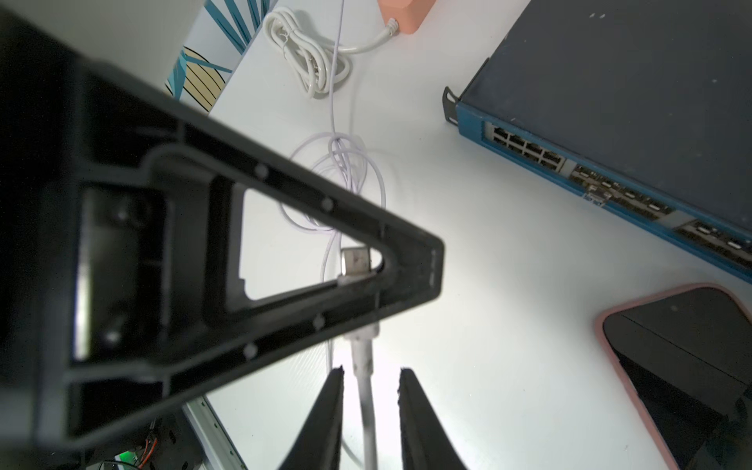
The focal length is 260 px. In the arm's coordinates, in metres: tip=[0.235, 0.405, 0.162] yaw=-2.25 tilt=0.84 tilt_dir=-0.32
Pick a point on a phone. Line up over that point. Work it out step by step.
Phone: pixel (675, 338)
Spot straight below the gripper: (435, 348)
Gap right in the picture ≈ 0.152 m
Gap up in the picture ≈ 0.012 m
Picture right, in the arm's axes = (cos(yaw), sin(yaw)) = (cos(-2.25), sin(-2.25)) = (-0.628, -0.778)
Picture up, in the arm's axes = (-sin(yaw), cos(yaw)) = (0.778, -0.628)
Move = gap right × picture right + gap up × picture up = 0.152 × (-0.628, -0.778) + 0.012 × (0.778, -0.628) = (-0.086, -0.126) m
Goal = tip + move = (0.235, 0.405) + (-0.086, -0.126) = (0.149, 0.279) m
Length of the move = √((-0.086)² + (-0.126)²) = 0.153 m
Lined up to begin with (within 0.02 m)? 0.153 ≥ 0.02, so no
